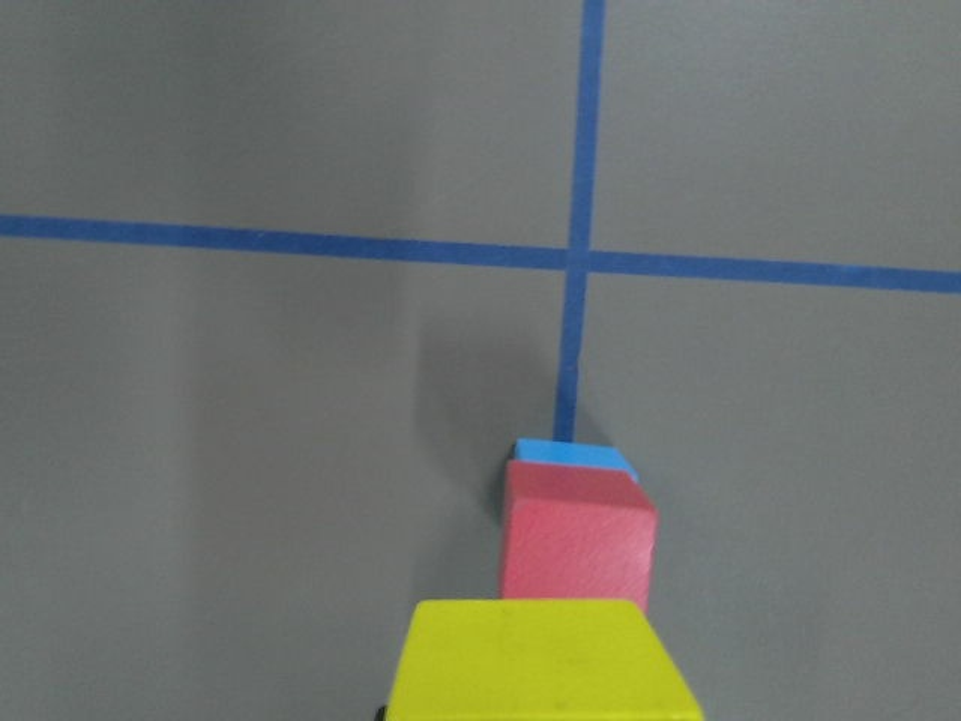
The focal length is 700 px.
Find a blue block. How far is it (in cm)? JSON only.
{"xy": [529, 449], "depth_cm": 27.4}
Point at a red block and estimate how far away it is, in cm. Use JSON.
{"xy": [578, 524], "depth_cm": 21.2}
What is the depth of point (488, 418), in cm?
28.8
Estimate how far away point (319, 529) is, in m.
0.293
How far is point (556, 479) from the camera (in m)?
0.233
